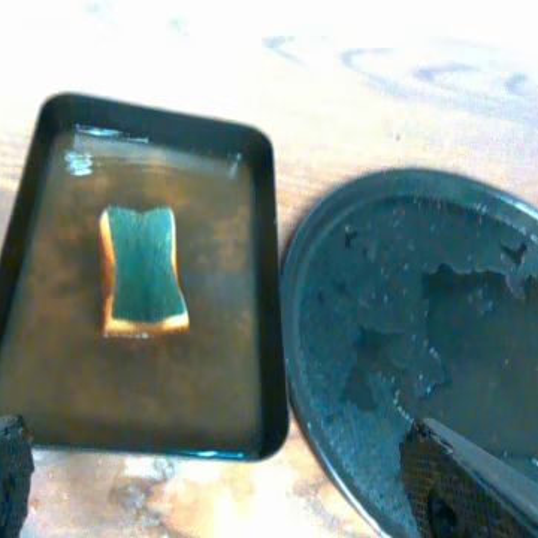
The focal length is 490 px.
Measured along the approach axis, the fingertips are short of the green sponge by 202 mm.
From the hand's current position, the green sponge is to the left.
